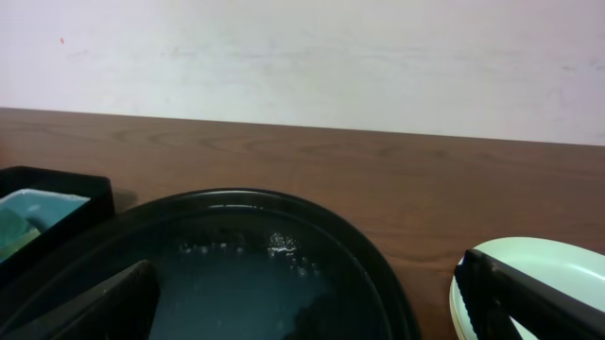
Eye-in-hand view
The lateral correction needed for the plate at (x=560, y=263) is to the right.
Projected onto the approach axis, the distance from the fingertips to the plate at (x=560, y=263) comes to 15 cm.
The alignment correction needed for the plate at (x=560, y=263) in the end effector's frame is 24 cm to the right and 13 cm down.
